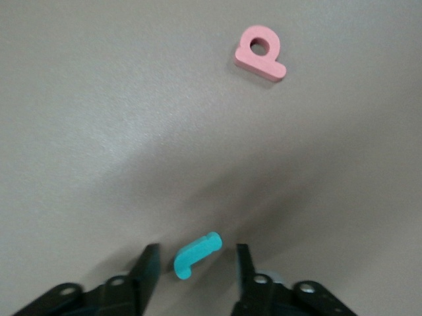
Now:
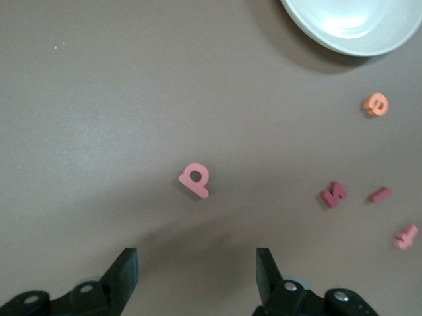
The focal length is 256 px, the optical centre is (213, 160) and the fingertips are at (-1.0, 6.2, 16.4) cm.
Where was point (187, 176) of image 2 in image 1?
[247, 49]
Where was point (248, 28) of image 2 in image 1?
out of view
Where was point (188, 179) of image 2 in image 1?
[249, 53]
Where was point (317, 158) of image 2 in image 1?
out of view
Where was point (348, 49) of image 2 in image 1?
out of view
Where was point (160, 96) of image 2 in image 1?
out of view
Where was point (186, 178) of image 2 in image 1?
[246, 53]
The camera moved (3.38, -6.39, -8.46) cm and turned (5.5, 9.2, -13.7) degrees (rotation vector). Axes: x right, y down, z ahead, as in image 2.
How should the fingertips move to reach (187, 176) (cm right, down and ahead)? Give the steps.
Same point in image 1: (247, 49)
Lens distortion: small
Corrected for the turn = (247, 49) rotated by (-5.5, -9.2, 13.7) degrees = (227, 84)
Shift in y = 84 - 176 = -92 px
Pixels from centre = 84 - 160 = -76 px
Depth = (focal length * move down - pixels from centre * move ahead) / shift = (256 * (-6.39) - (-76) * (-8.46)) / (-92) = (-1635.84 - 642.96) / (-92) = -2278.8 / (-92) = 24.8 cm
Right of the camera = (x - centre x) * depth / focal length = (187 - 213) * 24.8 / 256 = -2.5 cm
Down from the camera = (y - centre y) * depth / focal length = (176 - 160) * 24.8 / 256 = 1.6 cm
Offset = (right, down, depth) - fingertips = (-2.5, 1.6, 24.8) - (-1.0, 6.2, 16.4) = (-1.5, -4.6, 8.4) cm
Between the fingers? no
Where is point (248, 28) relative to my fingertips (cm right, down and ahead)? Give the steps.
Same point in image 1: out of view, so can't triangulate
Depth: about 26.5 cm
Right of the camera: about 3.7 cm
Down from the camera: about -13.8 cm
Offset = (right, down, depth) - fingertips = (3.7, -13.8, 26.5) - (-1.0, 6.2, 16.4) = (4.7, -20.0, 10.1) cm
Between the fingers? no
